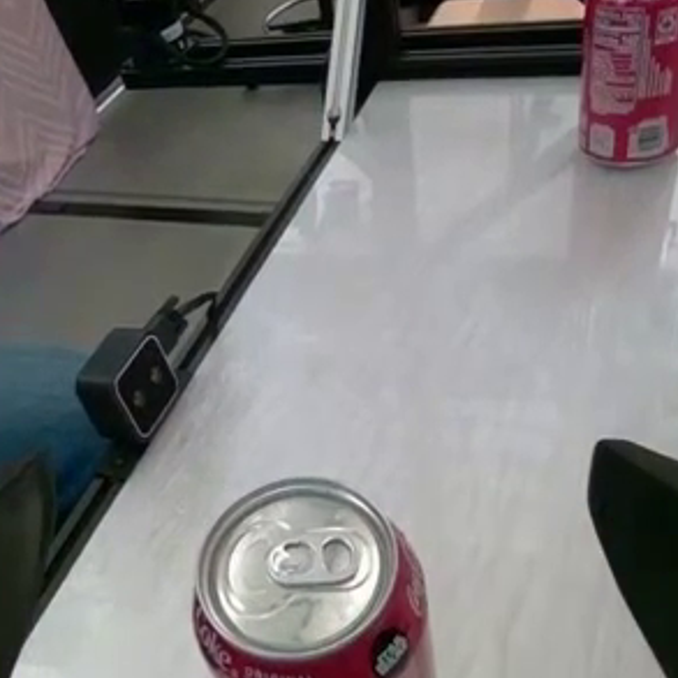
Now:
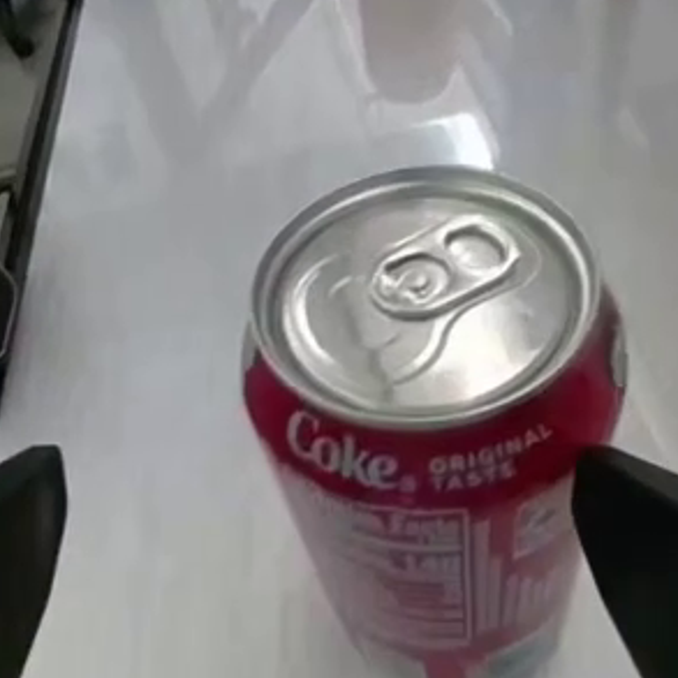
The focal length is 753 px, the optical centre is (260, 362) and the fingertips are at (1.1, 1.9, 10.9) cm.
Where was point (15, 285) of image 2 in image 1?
[179, 382]
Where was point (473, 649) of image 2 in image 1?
out of view
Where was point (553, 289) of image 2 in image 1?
[365, 600]
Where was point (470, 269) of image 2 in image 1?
[328, 567]
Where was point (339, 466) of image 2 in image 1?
[211, 647]
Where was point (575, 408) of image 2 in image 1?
[332, 674]
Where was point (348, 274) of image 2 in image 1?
[268, 539]
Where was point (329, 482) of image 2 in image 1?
[209, 659]
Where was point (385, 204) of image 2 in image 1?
[312, 503]
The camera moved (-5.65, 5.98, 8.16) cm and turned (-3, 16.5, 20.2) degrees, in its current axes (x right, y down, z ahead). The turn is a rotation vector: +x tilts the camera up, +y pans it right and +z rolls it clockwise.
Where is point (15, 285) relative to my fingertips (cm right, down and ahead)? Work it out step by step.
In image 1: (179, 382)
Lens distortion: small
With the camera's turn undone = (179, 382) rotated by (3, -16.5, -20.2) degrees = (-43, 412)
Shift in y = 412 - 285 = 127 px
Pixels from centre = 412 - 362 = 50 px
Depth = (focal length × move down - pixels from centre × move ahead) / shift = (753 × 5.98 - 50 × 8.16) / 127 = (4502.94 - 408) / 127 = 4094.94 / 127 = 32.2 cm
Right of the camera = (x - centre x) × depth / focal length = (15 - 260) × 32.2 / 753 = -10.5 cm
Down from the camera = (y - centre y) × depth / focal length = (285 - 362) × 32.2 / 753 = -3.3 cm
From the fingertips = (right, down, depth) - fingertips = (-10.5, -3.3, 32.2) - (1.1, 1.9, 10.9) = (-11.6, -5.2, 21.3) cm
Would closing now pinch that exact spot? no
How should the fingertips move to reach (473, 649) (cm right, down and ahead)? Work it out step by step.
In image 1: out of view, so can't triangulate
Depth by eye ≈ 16.0 cm
Right of the camera = (x - centre x) × depth / focal length = (473 - 260) × 16.0 / 753 = 4.5 cm
Down from the camera = (y - centre y) × depth / focal length = (649 - 362) × 16.0 / 753 = 6.1 cm
From the fingertips = (right, down, depth) - fingertips = (4.5, 6.1, 16.0) - (1.1, 1.9, 10.9) = (3.4, 4.2, 5.1) cm
Would closing now pinch that exact spot? no
